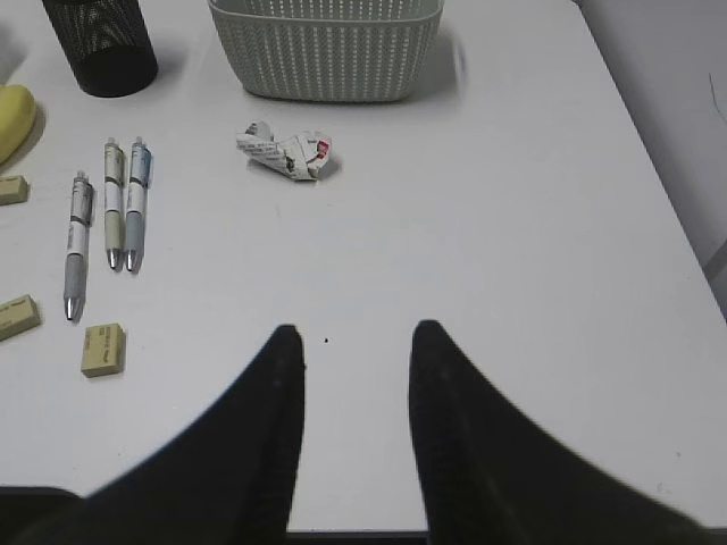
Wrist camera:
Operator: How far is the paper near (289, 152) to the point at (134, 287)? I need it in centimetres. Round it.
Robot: 15
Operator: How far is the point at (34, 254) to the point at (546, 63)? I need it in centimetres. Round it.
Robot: 48
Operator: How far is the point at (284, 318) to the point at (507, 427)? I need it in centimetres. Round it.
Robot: 30
